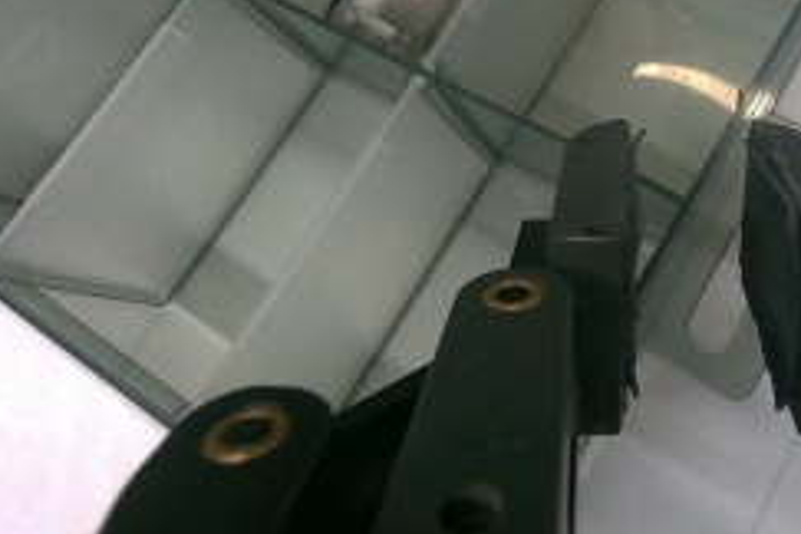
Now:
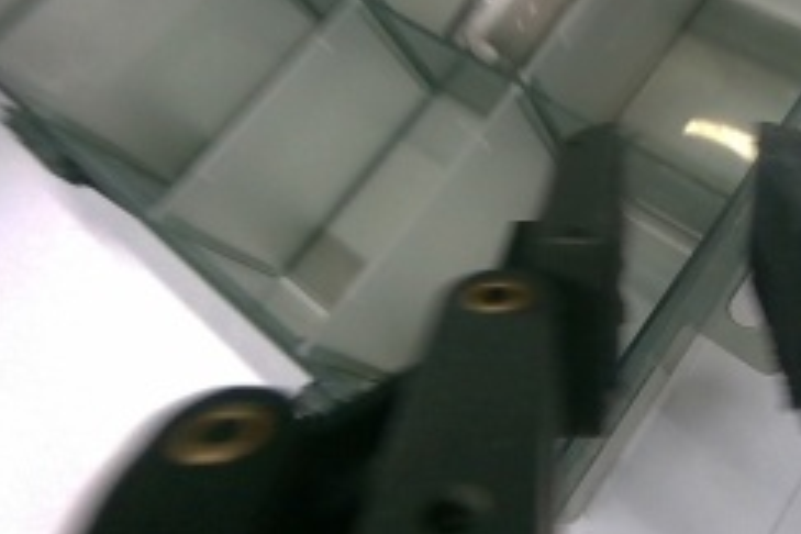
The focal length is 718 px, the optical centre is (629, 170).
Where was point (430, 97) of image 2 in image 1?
[323, 78]
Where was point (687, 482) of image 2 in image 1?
[650, 500]
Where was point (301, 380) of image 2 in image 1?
hidden
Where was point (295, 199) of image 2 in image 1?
[169, 215]
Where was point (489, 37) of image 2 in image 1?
[381, 13]
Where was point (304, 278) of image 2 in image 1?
[197, 304]
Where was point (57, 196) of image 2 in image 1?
out of view
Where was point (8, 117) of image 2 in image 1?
out of view
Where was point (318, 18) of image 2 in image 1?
out of view
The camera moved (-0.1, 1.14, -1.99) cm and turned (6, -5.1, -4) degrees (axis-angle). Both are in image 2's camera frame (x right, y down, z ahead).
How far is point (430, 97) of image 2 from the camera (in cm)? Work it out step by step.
In image 1: (323, 78)
Lens distortion: small
Without the rotation = (323, 78) rotated by (-6, 5.1, 4) degrees = (403, 137)
Disparity in y = 137 - 97 = 40 px
Pixels from centre = 137 - 170 = -33 px
Depth = (focal length * move down - pixels from centre * move ahead) / disparity = (718 * 1.14 - (-33) * (-1.99)) / 40 = (818.52 - 65.67) / 40 = 752.85 / 40 = 18.8 cm
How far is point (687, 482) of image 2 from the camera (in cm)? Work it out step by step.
In image 1: (650, 500)
Lens distortion: small
Without the rotation = (650, 500) rotated by (-6, 5.1, 4) degrees = (690, 601)
Disparity in y = 601 - 482 = 119 px
Pixels from centre = 601 - 170 = 431 px
Depth = (focal length * move down - pixels from centre * move ahead) / disparity = (718 * 1.14 - 431 * (-1.99)) / 119 = (818.52 - (-857.69)) / 119 = 1676.21 / 119 = 14.1 cm
